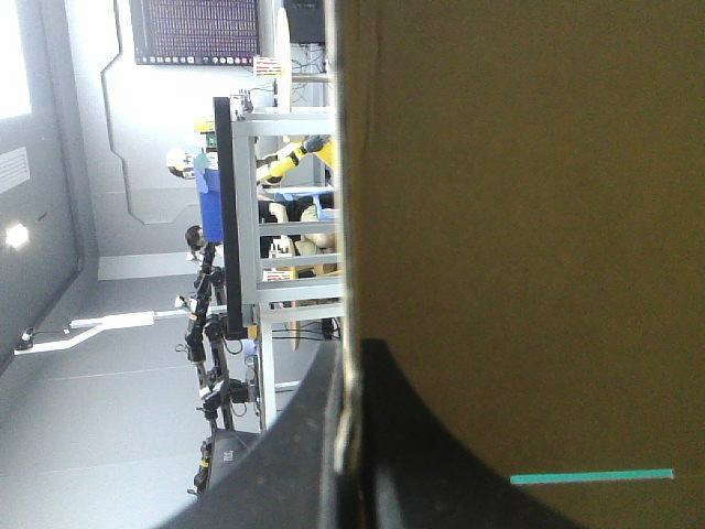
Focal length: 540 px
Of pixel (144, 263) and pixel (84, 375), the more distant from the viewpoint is pixel (144, 263).
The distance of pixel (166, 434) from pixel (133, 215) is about 2.1 meters.
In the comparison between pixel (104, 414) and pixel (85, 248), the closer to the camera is pixel (104, 414).
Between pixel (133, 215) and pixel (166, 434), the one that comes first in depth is pixel (166, 434).
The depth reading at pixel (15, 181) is 3.9 meters.
